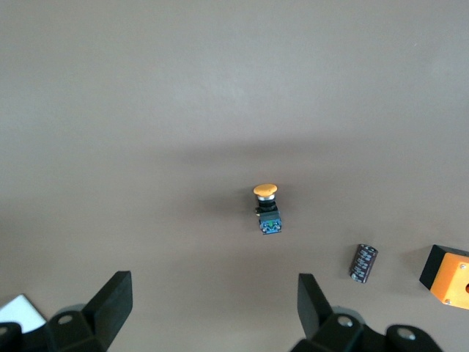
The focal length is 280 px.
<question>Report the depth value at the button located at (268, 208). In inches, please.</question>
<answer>18.5 inches.</answer>
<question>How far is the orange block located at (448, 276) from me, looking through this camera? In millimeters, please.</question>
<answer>455 millimeters.</answer>
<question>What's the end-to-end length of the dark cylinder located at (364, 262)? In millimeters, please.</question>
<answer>67 millimeters.</answer>
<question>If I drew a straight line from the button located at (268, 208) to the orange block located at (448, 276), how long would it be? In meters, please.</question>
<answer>0.311 meters.</answer>
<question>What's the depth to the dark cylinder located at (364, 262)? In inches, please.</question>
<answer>19.2 inches.</answer>
